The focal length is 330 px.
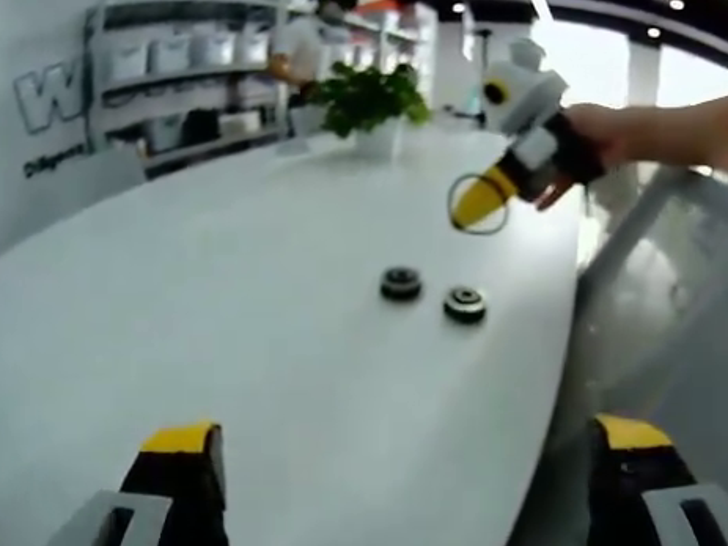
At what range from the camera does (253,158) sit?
1.078 m

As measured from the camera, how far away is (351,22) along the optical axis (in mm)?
2639

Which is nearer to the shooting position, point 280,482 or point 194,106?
point 280,482

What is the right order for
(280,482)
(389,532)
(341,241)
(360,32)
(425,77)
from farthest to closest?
(425,77) → (360,32) → (341,241) → (280,482) → (389,532)

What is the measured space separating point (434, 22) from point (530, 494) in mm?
5836

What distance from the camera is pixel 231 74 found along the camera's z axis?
224.5cm

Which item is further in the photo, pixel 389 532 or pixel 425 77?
pixel 425 77

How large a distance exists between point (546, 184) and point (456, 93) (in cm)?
533.2

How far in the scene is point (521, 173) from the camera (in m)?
0.212

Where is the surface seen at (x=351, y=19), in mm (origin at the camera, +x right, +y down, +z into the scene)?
(-198, -2498, 2617)

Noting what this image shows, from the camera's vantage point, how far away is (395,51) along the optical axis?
3542 mm

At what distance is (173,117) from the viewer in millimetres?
1885

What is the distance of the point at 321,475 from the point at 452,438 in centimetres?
8.8

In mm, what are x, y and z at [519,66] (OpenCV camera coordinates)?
(129, -178, 224)

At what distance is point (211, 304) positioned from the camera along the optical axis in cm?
33.5

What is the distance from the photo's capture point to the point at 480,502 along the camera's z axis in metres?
0.153

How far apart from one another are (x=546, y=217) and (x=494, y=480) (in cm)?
50.9

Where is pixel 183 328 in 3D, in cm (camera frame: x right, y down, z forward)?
(-18.4, 5.5, 30.1)

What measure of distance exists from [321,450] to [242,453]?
0.176 ft

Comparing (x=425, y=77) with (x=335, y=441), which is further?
(x=425, y=77)

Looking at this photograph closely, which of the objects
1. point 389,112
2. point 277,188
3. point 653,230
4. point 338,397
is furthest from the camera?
point 389,112

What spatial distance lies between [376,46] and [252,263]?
3815 mm

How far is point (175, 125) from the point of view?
1921 mm
